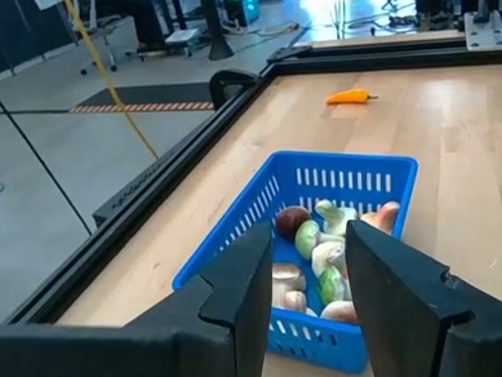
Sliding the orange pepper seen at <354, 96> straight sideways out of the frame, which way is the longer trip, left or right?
left

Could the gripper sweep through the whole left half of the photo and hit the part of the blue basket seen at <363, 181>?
no

